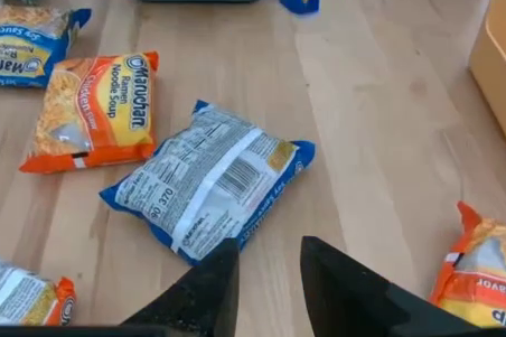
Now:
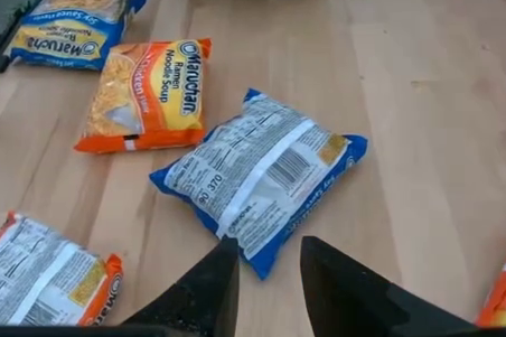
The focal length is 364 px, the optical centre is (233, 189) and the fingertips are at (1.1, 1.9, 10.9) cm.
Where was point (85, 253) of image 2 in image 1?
[34, 279]
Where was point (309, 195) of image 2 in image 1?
[260, 202]
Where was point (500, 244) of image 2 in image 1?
[441, 236]
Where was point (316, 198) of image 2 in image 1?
[267, 205]
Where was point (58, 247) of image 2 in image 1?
[4, 275]
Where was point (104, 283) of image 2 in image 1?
[55, 309]
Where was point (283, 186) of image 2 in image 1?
[234, 195]
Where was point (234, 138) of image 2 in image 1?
[183, 150]
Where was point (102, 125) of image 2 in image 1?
[49, 145]
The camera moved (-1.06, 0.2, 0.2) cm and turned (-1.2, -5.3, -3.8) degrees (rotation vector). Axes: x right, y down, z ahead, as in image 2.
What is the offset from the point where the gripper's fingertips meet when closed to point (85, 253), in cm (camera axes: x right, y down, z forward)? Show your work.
Same point in image 1: (34, 279)
Lens distortion: small, but the shift is too small to rely on once the turn is undone
Depth by eye ~ 24.5 cm
Right of the camera = (x - centre x) * depth / focal length = (85 - 233) * 24.5 / 364 = -10.0 cm
Down from the camera = (y - centre y) * depth / focal length = (253 - 189) * 24.5 / 364 = 4.3 cm
Offset = (right, down, depth) - fingertips = (-10.0, 4.3, 24.5) - (1.1, 1.9, 10.9) = (-11.1, 2.4, 13.6) cm
Between the fingers? no
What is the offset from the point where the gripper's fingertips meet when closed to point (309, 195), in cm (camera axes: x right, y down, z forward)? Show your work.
Same point in image 1: (260, 202)
Lens distortion: small
Without the rotation = (260, 202) rotated by (1.2, 5.3, 3.8) degrees = (293, 197)
Disparity in x = 293 - 309 = -16 px
Pixels from centre = 293 - 233 = 60 px
Depth = (focal length * move right - pixels from centre * move ahead) / disparity = (364 * (-1.06) - 60 * 0.2) / (-16) = (-385.84 - 12) / (-16) = -397.84 / (-16) = 24.9 cm
Right of the camera = (x - centre x) * depth / focal length = (309 - 233) * 24.9 / 364 = 5.2 cm
Down from the camera = (y - centre y) * depth / focal length = (195 - 189) * 24.9 / 364 = 0.4 cm
Offset = (right, down, depth) - fingertips = (5.2, 0.4, 24.9) - (1.1, 1.9, 10.9) = (4.1, -1.5, 14.0) cm
Between the fingers? no
